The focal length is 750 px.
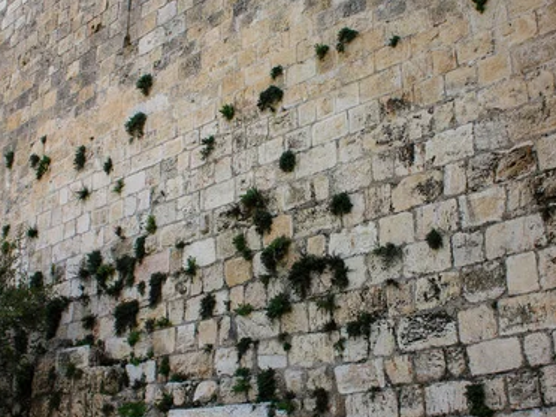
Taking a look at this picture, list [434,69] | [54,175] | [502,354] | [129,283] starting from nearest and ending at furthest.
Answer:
1. [502,354]
2. [434,69]
3. [129,283]
4. [54,175]

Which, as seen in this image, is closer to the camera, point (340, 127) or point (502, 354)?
point (502, 354)

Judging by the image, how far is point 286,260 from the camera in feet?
25.1

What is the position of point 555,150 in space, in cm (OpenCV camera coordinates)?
(232, -49, 620)

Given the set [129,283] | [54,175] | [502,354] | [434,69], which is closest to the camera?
[502,354]

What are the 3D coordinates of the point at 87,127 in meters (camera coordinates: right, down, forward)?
(-2.61, -1.10, 10.62)

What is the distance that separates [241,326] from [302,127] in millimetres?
2183

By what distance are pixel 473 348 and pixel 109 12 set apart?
7.41 metres

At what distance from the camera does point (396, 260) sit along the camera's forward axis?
6815 millimetres

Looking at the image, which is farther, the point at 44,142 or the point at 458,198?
the point at 44,142

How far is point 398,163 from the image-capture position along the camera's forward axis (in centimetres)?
712

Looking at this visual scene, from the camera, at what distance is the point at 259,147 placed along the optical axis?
8.39m

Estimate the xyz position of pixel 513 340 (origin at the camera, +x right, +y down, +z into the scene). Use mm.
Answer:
(1897, 1060, 5942)

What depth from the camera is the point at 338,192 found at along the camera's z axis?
7.48m

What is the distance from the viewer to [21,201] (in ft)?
37.0

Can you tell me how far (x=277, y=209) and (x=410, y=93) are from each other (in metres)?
1.84

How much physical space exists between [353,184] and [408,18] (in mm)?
1762

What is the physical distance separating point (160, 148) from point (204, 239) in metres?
1.58

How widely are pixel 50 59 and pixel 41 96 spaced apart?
1.99 ft

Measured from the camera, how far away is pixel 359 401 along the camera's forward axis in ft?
21.8

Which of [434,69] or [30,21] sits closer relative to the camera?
[434,69]

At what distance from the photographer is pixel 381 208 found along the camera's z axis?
7087mm

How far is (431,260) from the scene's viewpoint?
6601 millimetres
